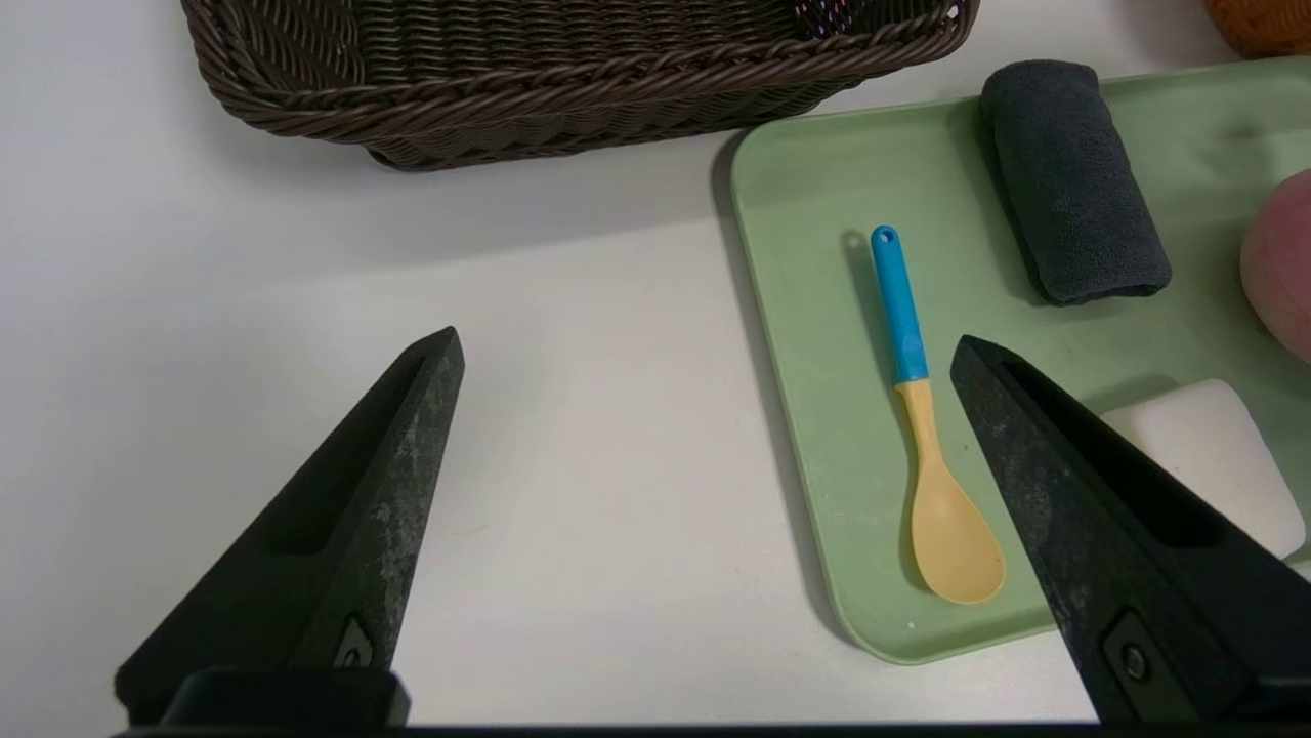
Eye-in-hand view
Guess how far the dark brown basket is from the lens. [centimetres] 23.4
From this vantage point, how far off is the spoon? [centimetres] 30.2
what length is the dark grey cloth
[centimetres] 12.5
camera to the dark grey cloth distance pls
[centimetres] 30.6
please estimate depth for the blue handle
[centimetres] 32.0
